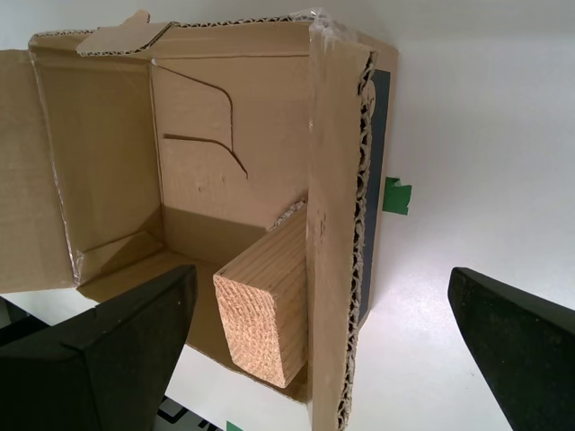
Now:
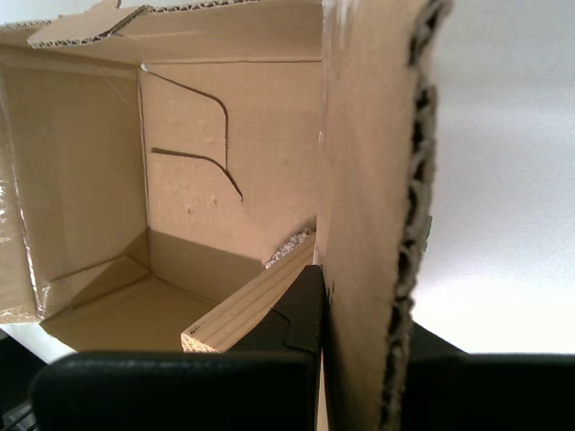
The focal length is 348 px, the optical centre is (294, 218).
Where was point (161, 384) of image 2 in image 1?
on the gripper
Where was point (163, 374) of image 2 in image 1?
on the gripper
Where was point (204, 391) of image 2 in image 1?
on the gripper
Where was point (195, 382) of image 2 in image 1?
on the gripper
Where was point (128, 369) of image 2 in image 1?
on the gripper
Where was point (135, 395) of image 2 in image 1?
on the gripper
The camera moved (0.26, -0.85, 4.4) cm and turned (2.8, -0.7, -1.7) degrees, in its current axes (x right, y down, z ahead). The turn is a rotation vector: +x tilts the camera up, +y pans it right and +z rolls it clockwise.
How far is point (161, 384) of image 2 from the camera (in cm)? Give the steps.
In image 1: it moves with the camera, so can't triangulate
Depth by eye ≈ 3.4 cm
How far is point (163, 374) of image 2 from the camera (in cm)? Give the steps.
In image 1: it moves with the camera, so can't triangulate
Depth by eye ≈ 3.4 cm
